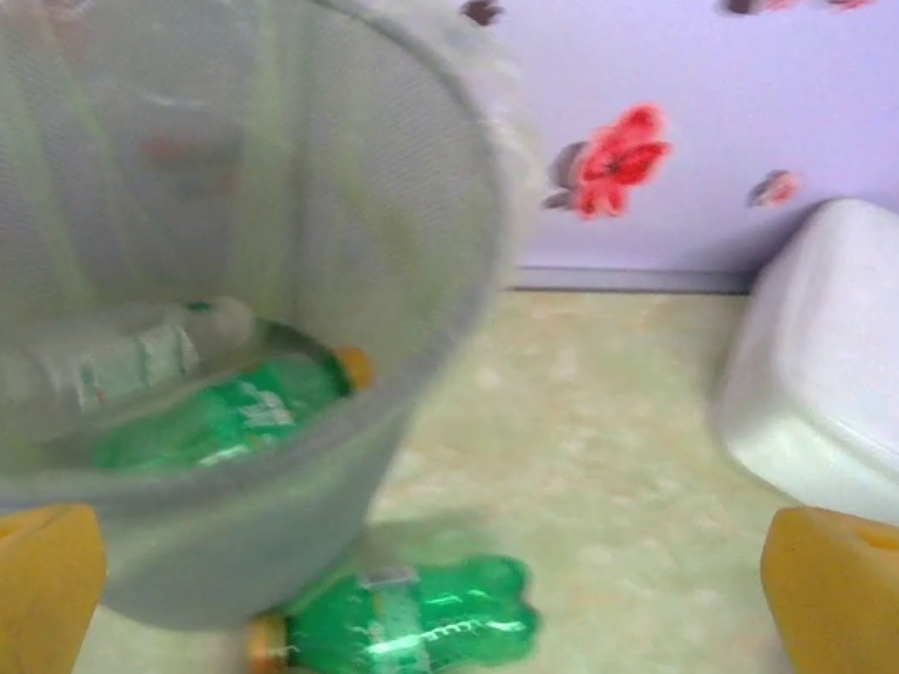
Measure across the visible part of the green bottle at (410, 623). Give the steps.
Physical size ≈ 15.7 cm
Opposite edges: (247, 651), (527, 604)
Apparent size = √((527 − 247)² + (651 − 604)²) = 284 px
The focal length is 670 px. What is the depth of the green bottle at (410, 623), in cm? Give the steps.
Distance = focal length × physical size ÷ apparent size = 670 × 15.7 ÷ 284 = 37.0 cm
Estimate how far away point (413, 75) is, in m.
0.299
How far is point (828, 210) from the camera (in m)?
0.573
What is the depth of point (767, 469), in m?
0.496
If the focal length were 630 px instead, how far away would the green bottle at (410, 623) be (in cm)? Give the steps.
Distance = focal length × physical size ÷ apparent size = 630 × 15.7 ÷ 284 = 34.8 cm
